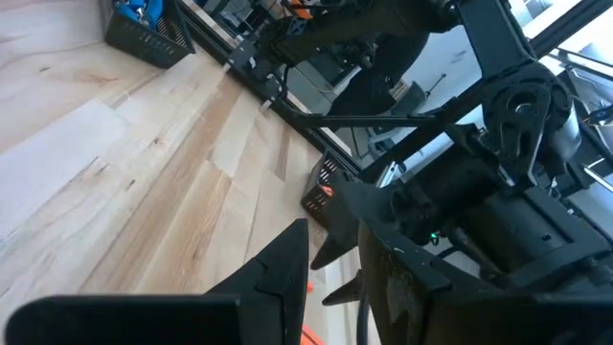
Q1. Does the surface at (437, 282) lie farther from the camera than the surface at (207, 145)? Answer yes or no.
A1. No.

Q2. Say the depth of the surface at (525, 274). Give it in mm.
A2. 199 millimetres.

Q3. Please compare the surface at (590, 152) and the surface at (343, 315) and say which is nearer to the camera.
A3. The surface at (343, 315).

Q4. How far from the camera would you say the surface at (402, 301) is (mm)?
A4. 70 millimetres.

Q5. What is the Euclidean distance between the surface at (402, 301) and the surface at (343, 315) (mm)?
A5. 381 millimetres.

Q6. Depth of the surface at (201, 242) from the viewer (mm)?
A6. 315 millimetres.

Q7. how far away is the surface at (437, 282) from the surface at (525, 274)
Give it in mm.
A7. 184 millimetres.

